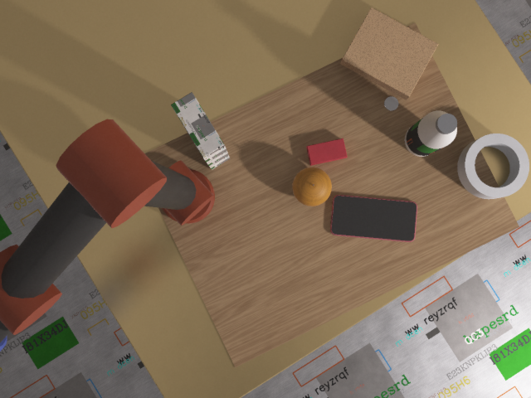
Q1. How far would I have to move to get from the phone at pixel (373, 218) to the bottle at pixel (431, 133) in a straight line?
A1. 0.20 m

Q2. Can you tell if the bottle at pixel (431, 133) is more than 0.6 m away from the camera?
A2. Yes

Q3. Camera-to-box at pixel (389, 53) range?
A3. 1.24 m

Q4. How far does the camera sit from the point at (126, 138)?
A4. 0.68 m

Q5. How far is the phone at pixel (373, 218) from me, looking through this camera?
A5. 1.25 m

